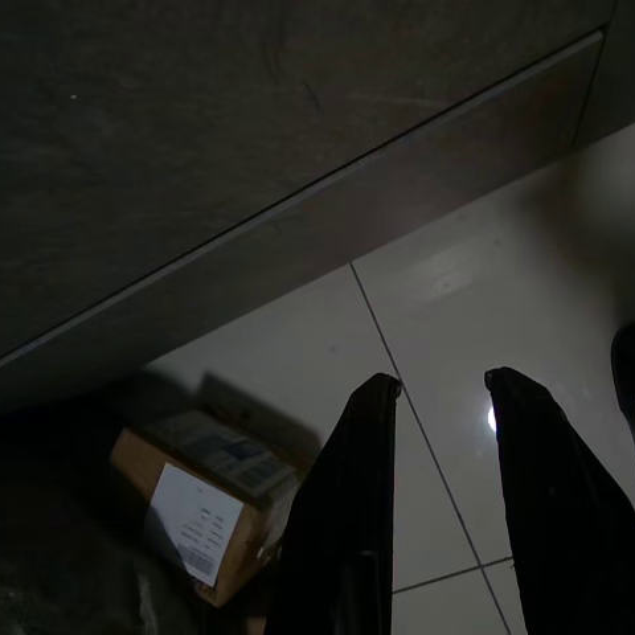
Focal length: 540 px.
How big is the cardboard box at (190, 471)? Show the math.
True size ≈ 22.3 cm
Edge pixels: (146, 425), (271, 556)
Apparent size = sqrt((271 - 146)^2 + (556 - 425)^2) = 181 px
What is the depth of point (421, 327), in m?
0.70
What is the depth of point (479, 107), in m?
0.33
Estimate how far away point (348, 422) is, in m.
0.09
